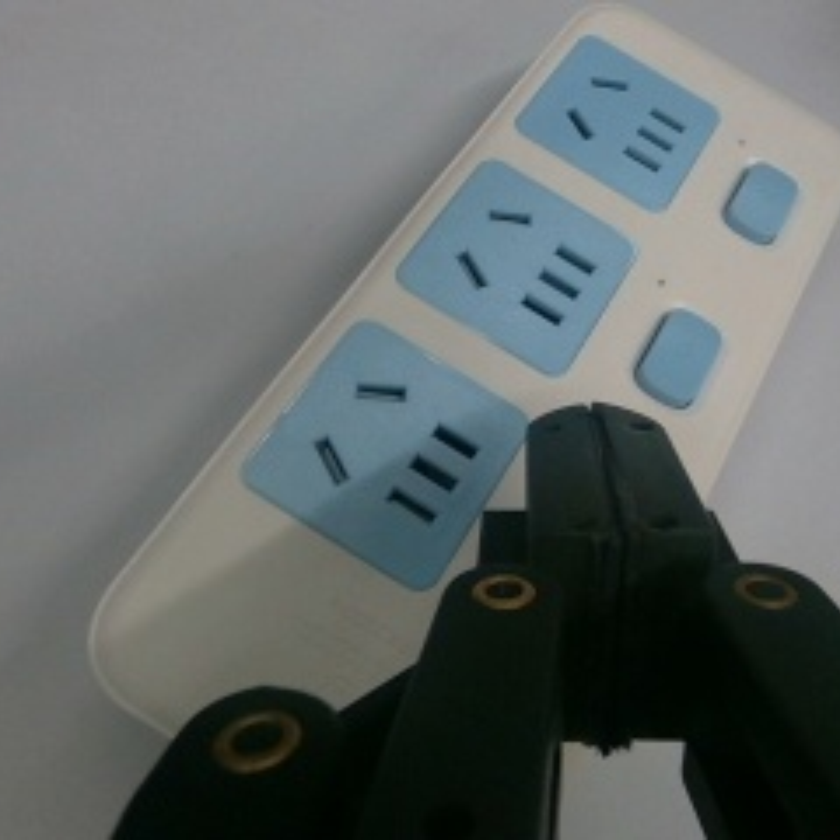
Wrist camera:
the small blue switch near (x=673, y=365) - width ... 1.2 cm
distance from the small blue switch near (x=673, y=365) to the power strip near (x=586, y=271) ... 2.4 cm
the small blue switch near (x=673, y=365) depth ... 13.5 cm
